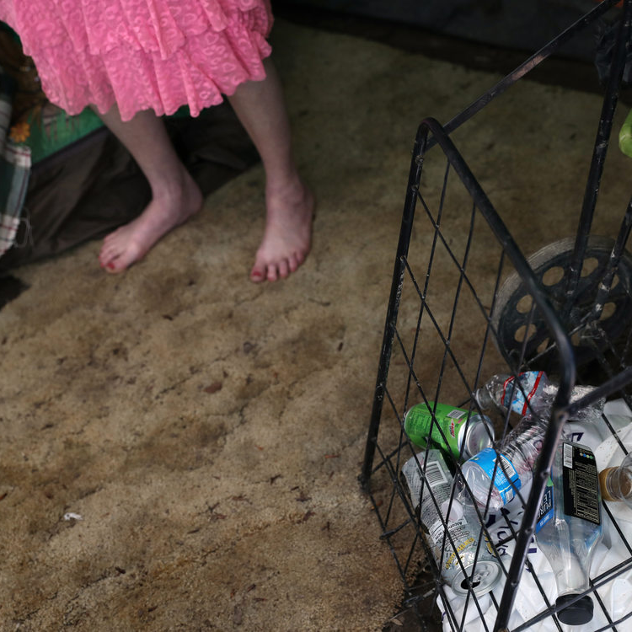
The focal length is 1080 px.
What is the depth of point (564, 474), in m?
1.50
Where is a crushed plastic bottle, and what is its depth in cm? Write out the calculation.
Position in the image: (517, 452)
Opposite edges: (474, 495), (591, 388)
Size in the image = √((591 - 474)² + (495 - 388)²) = 159 px
Real size ≈ 21.9 cm
Distance from the camera = focal length · real size / size in the image = 1080 · 21.9 / 159 = 148.8 cm
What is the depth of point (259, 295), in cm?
209.4
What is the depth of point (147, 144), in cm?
207.7
